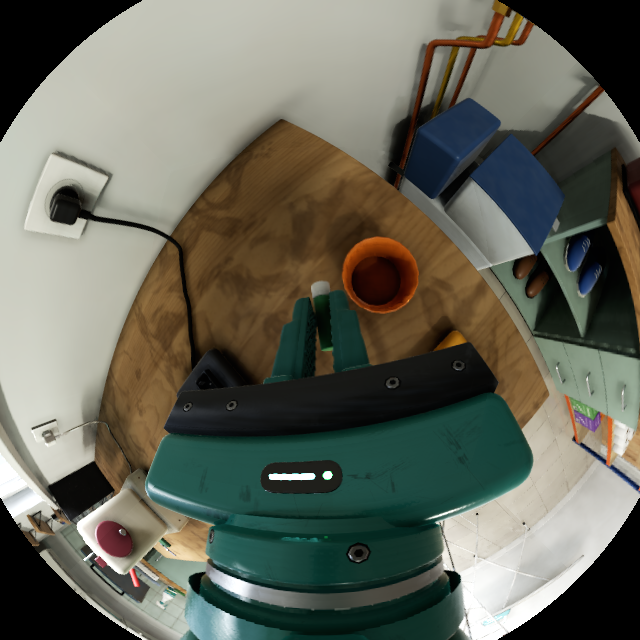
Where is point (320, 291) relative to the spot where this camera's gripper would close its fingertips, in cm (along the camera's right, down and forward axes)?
(-0.1, -1.1, 0.3)

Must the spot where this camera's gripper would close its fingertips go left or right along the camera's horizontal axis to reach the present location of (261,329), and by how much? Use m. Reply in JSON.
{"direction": "left", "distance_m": 0.071}

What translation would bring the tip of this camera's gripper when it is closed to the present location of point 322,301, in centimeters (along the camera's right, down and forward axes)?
(0.0, -0.3, 0.1)

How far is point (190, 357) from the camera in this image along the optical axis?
0.912ft

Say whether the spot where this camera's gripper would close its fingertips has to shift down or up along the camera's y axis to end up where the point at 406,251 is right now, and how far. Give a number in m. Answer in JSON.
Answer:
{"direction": "up", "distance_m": 0.051}

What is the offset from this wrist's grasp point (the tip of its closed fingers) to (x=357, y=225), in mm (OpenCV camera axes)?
(40, -97, 78)

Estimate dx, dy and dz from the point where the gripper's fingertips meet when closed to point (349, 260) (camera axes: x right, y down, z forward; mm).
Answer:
(25, -45, 42)

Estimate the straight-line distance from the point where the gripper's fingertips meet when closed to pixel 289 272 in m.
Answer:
0.110

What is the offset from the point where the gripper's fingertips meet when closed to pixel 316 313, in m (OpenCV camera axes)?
(-0.004, 0.005, 0.002)

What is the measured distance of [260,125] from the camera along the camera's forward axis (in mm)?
228

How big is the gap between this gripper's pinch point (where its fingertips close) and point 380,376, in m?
0.097

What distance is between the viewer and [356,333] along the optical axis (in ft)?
0.331

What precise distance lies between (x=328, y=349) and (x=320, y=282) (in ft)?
0.158

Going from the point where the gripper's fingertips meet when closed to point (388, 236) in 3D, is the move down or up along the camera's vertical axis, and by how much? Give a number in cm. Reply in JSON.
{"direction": "up", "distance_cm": 8.4}

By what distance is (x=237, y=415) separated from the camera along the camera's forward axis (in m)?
0.060

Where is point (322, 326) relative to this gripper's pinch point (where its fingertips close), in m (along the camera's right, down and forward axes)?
(0.000, 0.014, -0.004)

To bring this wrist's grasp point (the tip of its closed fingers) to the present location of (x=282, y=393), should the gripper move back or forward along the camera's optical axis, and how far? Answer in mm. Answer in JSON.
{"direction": "back", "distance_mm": 88}

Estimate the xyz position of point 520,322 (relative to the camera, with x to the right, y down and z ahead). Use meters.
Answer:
(1.097, 0.014, 0.854)
